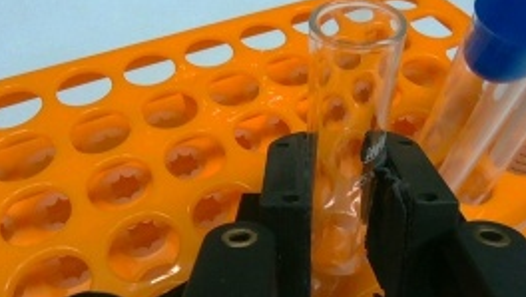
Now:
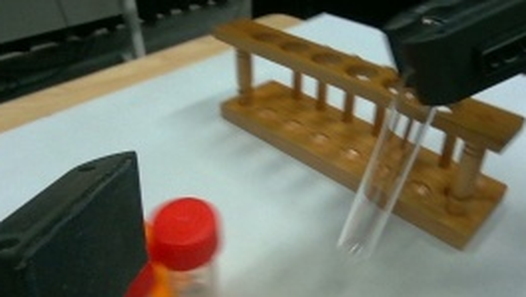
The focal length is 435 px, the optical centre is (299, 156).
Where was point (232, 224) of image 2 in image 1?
hidden
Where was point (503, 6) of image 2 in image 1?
moved
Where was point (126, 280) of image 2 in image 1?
on the gripper
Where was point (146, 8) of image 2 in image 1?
out of view
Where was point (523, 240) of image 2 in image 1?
out of view
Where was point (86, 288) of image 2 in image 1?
on the gripper
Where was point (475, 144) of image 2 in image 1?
out of view
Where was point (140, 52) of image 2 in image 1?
out of view
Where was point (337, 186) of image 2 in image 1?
out of view
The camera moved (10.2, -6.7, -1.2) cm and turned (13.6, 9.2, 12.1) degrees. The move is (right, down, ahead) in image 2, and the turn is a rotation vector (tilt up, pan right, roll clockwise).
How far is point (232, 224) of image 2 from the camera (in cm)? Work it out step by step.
Same point in image 1: hidden, so can't triangulate
Depth ~ 29.4 cm
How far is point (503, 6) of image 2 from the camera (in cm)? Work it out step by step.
Same point in image 1: it moved, so can't triangulate
Depth ~ 12.4 cm
